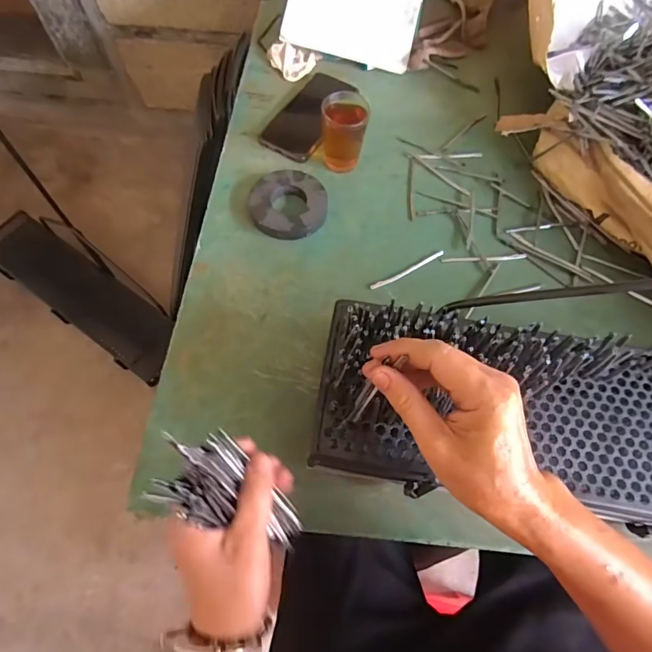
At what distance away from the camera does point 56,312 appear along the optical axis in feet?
3.538

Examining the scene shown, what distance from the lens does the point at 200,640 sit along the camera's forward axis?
0.877ft

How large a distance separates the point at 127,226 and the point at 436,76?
3.088ft

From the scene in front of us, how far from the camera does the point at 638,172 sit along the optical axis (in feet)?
1.631

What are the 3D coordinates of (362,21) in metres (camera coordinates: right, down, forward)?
(0.057, -0.475, 0.678)

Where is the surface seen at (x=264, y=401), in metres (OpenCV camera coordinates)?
(-0.063, 0.077, 0.445)

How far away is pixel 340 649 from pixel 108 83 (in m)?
1.472

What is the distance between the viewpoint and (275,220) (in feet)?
1.727

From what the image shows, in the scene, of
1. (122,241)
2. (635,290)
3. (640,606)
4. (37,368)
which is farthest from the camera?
(122,241)

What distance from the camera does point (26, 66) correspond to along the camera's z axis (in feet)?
3.988

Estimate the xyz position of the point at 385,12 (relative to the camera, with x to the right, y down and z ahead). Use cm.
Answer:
(9.4, -48.9, 67.8)

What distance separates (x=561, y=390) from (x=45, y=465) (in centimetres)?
107.7

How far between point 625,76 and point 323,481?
0.616 metres

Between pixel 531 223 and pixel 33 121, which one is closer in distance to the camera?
pixel 531 223

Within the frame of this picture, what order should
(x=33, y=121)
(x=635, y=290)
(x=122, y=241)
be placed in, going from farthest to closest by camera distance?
(x=33, y=121) > (x=122, y=241) > (x=635, y=290)

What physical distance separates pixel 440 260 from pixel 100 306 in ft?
3.046

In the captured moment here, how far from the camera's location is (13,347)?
109.5 cm

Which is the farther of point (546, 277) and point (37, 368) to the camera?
point (37, 368)

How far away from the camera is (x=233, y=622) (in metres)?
0.270

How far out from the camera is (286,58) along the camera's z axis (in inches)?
26.24

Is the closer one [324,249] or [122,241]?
[324,249]

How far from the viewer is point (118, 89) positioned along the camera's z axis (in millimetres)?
1287

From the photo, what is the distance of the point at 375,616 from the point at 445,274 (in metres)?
0.365
